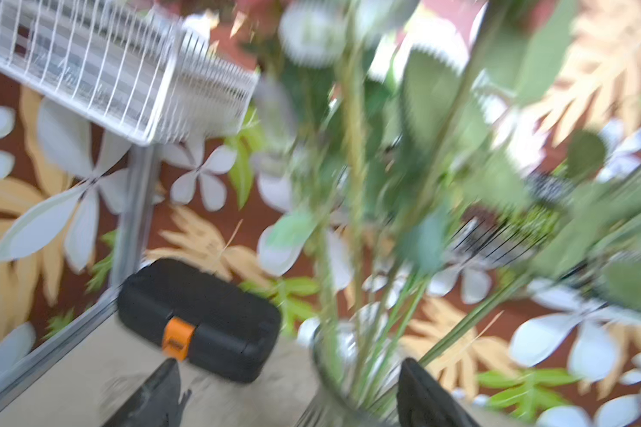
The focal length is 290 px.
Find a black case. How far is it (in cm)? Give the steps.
Location: (236, 321)
Edges: (124, 283), (270, 351)
Span in pixels = sqrt((270 - 124)^2 + (351 - 283)^2) = 161 px
Real span ≈ 23.9 cm
Depth = focal length * real span / span in pixels = 290 * 23.9 / 161 = 43.0 cm
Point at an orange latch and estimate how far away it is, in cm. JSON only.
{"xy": [178, 330], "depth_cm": 40.4}
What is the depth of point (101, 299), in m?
0.535
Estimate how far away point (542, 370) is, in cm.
54.8
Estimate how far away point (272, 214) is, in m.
0.532
